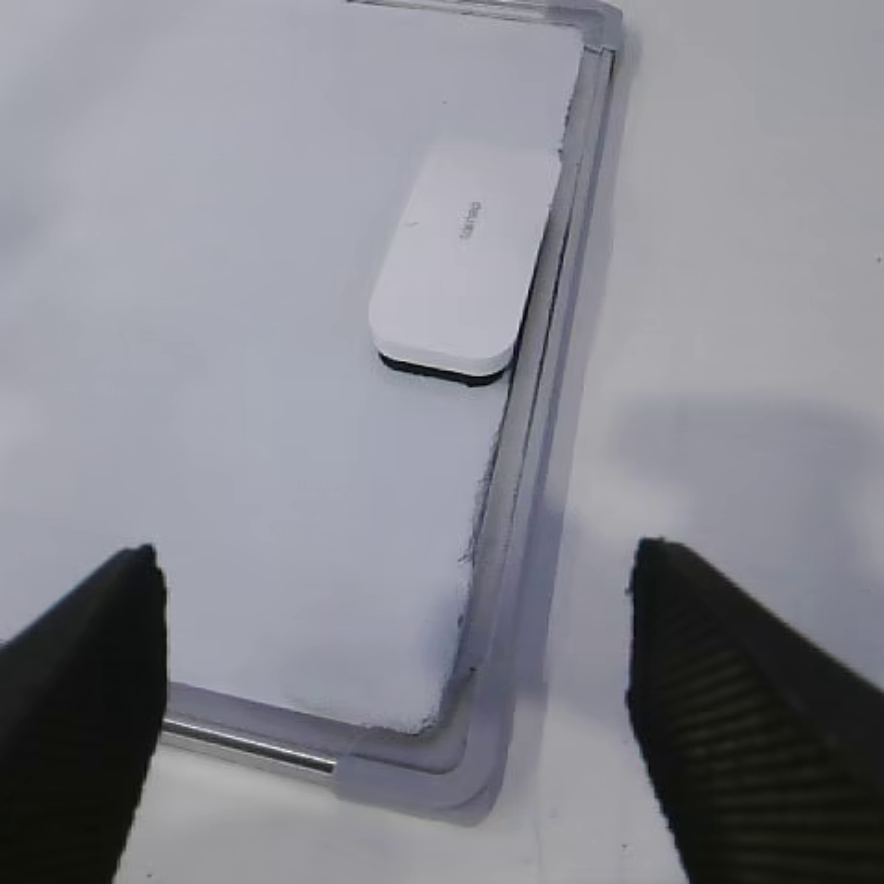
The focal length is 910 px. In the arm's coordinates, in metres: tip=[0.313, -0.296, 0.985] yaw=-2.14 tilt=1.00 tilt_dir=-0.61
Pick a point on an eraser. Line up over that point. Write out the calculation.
Eraser: pixel (462, 262)
Going straight down, the gripper lands at: (347, 832)
Offset right in the picture ≈ 0.044 m
Offset up in the picture ≈ 0.213 m
Picture right, in the arm's axes = (cos(yaw), sin(yaw)) = (cos(-2.14), sin(-2.14)) = (-0.539, -0.842)
Picture up, in the arm's axes = (-sin(yaw), cos(yaw)) = (0.842, -0.539)
Move = offset right × picture right + offset up × picture up = 0.044 × (-0.539, -0.842) + 0.213 × (0.842, -0.539) = (0.156, -0.152) m
New position = tip + move = (0.313, -0.296) + (0.156, -0.152) = (0.469, -0.448) m
Distance to move = √(0.156² + (-0.152)²) = 0.218 m
Lined up before the move (within 0.02 m)? 0.218 ≥ 0.02, so no
